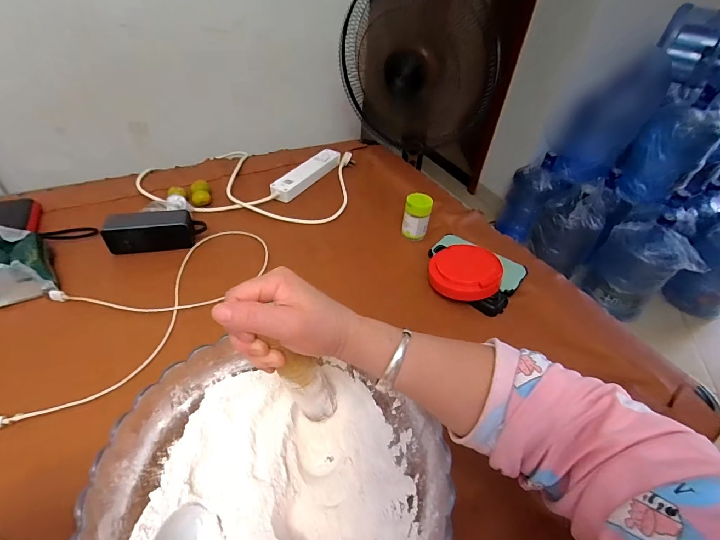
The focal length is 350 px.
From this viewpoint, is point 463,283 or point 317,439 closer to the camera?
point 317,439

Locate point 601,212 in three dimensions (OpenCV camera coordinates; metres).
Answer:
(1.053, -0.251, 1.514)

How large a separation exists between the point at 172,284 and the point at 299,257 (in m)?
0.208

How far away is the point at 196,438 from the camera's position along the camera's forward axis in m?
0.356

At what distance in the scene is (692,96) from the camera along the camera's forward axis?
1405mm

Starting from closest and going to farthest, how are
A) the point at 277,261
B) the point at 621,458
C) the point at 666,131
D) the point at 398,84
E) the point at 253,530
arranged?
1. the point at 621,458
2. the point at 253,530
3. the point at 277,261
4. the point at 398,84
5. the point at 666,131

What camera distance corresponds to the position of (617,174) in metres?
1.559

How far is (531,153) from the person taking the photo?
5.657 ft

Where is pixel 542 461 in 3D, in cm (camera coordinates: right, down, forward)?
(13.9, 14.6, 26.4)

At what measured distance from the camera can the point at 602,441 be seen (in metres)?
0.233

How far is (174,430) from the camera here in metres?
0.351

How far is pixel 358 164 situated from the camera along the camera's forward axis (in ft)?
2.976

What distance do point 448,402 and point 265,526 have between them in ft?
0.613

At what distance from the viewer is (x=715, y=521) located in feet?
0.577

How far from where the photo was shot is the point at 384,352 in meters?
0.293

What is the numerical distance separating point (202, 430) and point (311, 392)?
0.125 meters

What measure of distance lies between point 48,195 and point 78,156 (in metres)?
0.398

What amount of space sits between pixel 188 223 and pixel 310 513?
509 mm

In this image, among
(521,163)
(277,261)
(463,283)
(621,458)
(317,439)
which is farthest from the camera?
(521,163)

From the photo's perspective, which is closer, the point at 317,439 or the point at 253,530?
the point at 253,530

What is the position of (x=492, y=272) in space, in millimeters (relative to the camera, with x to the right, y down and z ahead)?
(213, 4, 560)

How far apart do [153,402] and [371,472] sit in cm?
22.2

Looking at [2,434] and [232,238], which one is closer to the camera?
[2,434]
